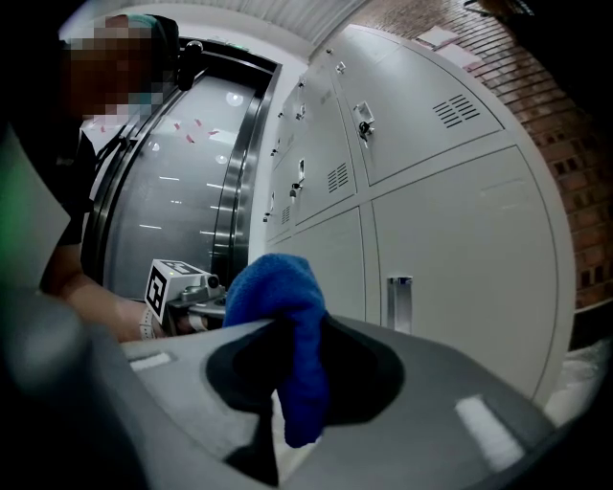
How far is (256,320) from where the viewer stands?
0.083m

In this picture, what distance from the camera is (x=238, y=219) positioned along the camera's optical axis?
0.754m

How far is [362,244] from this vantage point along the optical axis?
0.890 ft

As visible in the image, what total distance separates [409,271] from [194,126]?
5.363 ft

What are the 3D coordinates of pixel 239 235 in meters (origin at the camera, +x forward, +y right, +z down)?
(0.743, -0.366, -0.043)

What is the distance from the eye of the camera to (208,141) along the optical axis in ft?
2.824

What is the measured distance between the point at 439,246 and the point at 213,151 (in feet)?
4.365

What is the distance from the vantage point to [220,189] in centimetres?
84.8

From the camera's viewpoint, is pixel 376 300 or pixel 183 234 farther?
pixel 183 234

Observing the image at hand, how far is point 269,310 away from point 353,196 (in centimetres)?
29.0

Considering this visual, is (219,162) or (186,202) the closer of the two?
(186,202)

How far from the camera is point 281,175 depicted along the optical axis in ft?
2.327

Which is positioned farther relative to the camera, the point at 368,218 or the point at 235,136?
the point at 235,136

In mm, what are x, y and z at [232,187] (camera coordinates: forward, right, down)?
(862, -498, -377)

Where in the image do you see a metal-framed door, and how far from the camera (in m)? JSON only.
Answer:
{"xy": [182, 191], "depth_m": 0.745}

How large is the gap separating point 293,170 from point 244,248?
0.465m

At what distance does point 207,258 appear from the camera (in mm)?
753

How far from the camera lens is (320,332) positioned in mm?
89
